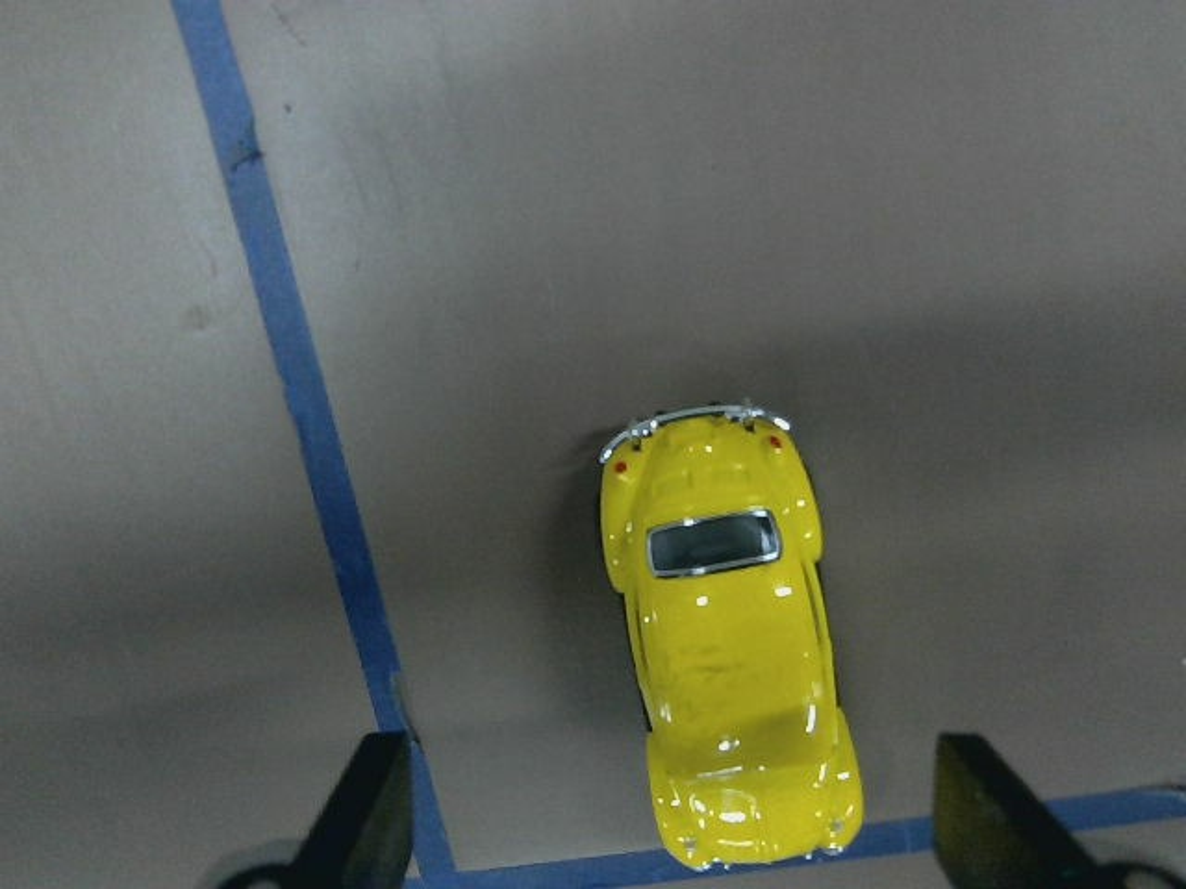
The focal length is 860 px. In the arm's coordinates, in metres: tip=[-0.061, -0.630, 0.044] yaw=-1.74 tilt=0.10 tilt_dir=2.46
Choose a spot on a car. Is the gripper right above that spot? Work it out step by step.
Car: at (710, 513)
Spot straight below the gripper: (662, 700)
Error right in the picture ≈ 0.010 m
Error up in the picture ≈ 0.041 m
Picture right, in the arm's axes = (cos(yaw), sin(yaw)) = (cos(-1.74), sin(-1.74)) = (-0.168, -0.986)
Picture up, in the arm's axes = (-sin(yaw), cos(yaw)) = (0.986, -0.168)
Move = error right · picture right + error up · picture up = 0.010 · (-0.168, -0.986) + 0.041 · (0.986, -0.168) = (0.039, -0.017) m
Target = tip + move = (-0.061, -0.630) + (0.039, -0.017) = (-0.022, -0.647) m
Distance to move = √(0.039² + (-0.017)²) = 0.043 m
Lined up (within 0.02 m)? 0.043 ≥ 0.02, so no
